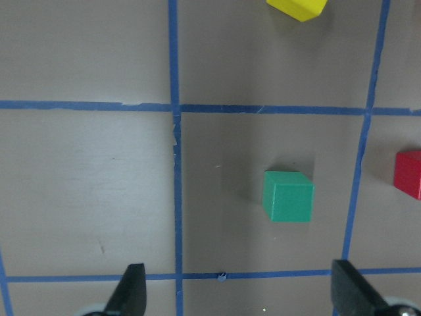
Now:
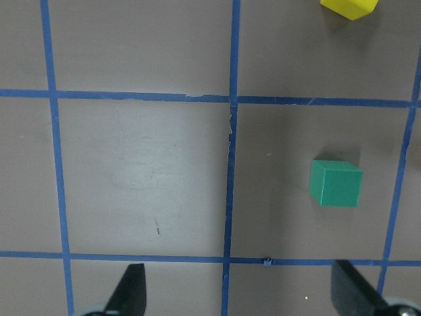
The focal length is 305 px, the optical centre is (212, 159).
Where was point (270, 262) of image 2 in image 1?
[224, 276]
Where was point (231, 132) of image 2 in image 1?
[175, 143]
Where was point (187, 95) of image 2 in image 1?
[123, 104]
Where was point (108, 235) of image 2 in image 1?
[47, 256]
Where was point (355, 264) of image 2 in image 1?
[312, 275]
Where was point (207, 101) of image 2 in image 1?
[147, 110]
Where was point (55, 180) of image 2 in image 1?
out of view
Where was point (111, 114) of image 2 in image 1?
[38, 126]
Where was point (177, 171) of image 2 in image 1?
[118, 186]
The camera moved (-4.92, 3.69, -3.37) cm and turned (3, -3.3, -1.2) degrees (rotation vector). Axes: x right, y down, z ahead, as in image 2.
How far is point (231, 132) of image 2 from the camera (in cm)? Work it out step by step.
In image 1: (175, 143)
Lens distortion: small
Without the rotation = (175, 143) rotated by (-3, 3.3, 1.2) degrees = (193, 158)
Parallax in x = 193 - 231 = -38 px
Pixels from centre = 193 - 212 = -19 px
Depth = (focal length * move right - pixels from centre * move ahead) / parallax = (305 * (-4.92) - (-19) * (-3.37)) / (-38) = (-1500.6 - 64.03) / (-38) = -1564.63 / (-38) = 41.2 cm
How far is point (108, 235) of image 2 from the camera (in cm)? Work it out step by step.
In image 1: (47, 256)
Lens distortion: small
Without the rotation = (47, 256) rotated by (-3, 3.3, 1.2) degrees = (64, 267)
Parallax in x = 64 - 108 = -44 px
Pixels from centre = 64 - 212 = -148 px
Depth = (focal length * move right - pixels from centre * move ahead) / parallax = (305 * (-4.92) - (-148) * (-3.37)) / (-44) = (-1500.6 - 498.76) / (-44) = -1999.36 / (-44) = 45.4 cm
